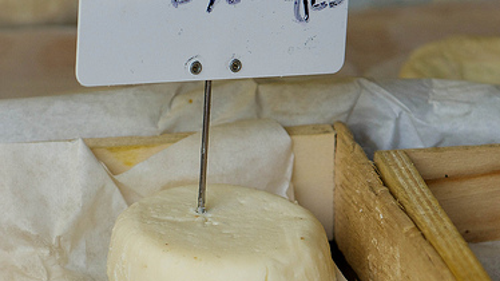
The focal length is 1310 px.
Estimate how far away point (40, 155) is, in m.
0.552
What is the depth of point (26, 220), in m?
0.545
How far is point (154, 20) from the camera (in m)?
0.496
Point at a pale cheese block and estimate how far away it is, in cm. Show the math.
Position in the image: (222, 265)
Edges: (110, 254), (334, 276)
Apparent size = sqrt((334 - 110)**2 + (276 - 254)**2) = 225 px
Physical size ~ 8.5 cm
Distance = focal length * physical size / apparent size = 1310 * 8.5 / 225 = 49.5 cm
